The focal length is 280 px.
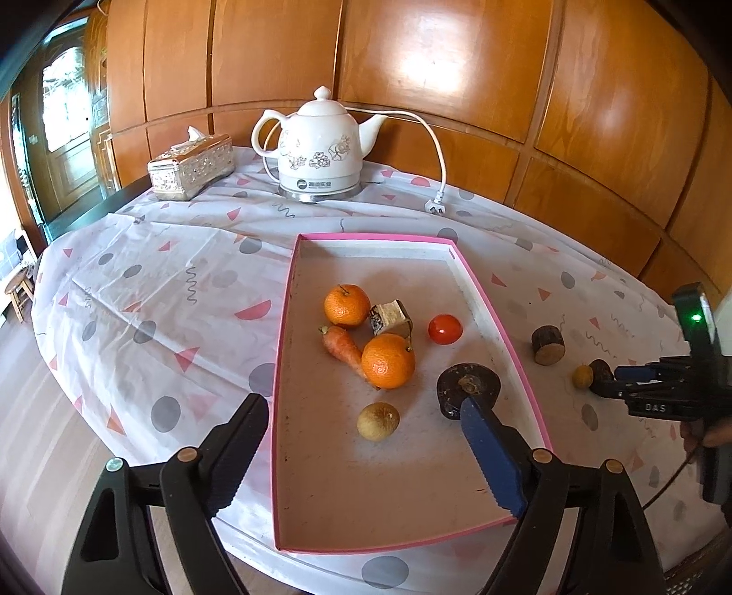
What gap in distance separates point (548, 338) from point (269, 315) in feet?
0.913

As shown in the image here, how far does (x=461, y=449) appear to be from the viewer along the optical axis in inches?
7.21

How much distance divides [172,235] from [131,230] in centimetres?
12.9

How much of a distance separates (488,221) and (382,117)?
261mm

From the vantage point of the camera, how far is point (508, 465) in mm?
64

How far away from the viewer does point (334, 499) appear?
0.153m

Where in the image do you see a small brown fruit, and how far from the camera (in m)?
(378,421), 0.172 m

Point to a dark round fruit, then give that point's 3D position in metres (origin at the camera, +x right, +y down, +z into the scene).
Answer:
(468,387), at (0.076, 0.050, 0.192)

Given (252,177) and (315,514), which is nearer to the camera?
(315,514)

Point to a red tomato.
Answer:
(445, 328)

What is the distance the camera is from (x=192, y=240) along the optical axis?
0.340 m

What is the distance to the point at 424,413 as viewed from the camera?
7.97 inches

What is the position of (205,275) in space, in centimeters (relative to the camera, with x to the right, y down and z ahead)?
(-18.7, -5.1, 29.2)

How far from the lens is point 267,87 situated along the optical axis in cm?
44.9

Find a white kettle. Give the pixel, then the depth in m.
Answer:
(320, 147), 0.372 m

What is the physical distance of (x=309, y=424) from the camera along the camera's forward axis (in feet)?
0.617

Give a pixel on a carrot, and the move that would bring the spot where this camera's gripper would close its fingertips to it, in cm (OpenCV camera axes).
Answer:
(343, 349), offset (-1.5, -1.1, 8.7)

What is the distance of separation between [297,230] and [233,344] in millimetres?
193

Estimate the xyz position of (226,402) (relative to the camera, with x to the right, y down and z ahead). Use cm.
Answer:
(-10.6, 6.5, 19.1)

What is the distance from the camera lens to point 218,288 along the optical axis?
0.279m

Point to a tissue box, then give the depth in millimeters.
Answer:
(192,165), 414 millimeters

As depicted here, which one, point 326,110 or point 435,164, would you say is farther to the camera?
point 435,164
